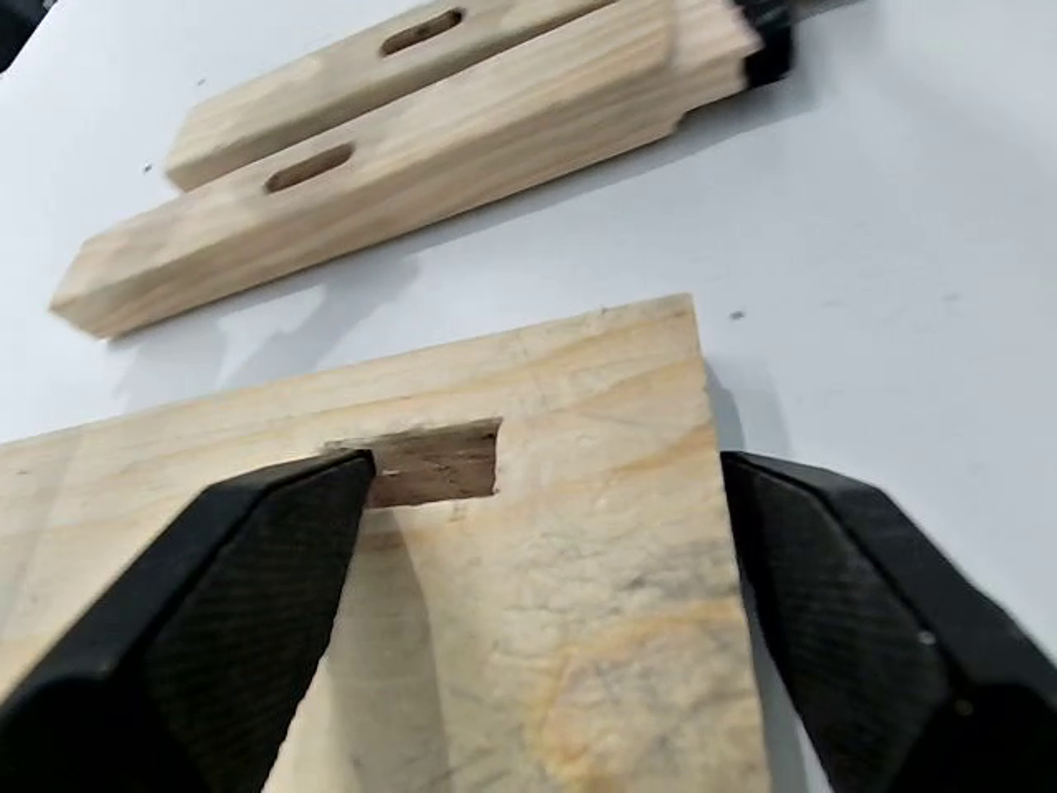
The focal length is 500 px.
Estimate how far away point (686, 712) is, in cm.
6.9
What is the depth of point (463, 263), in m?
0.145
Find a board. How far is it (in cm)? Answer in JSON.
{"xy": [600, 86], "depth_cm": 12.7}
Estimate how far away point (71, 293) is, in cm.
17.2
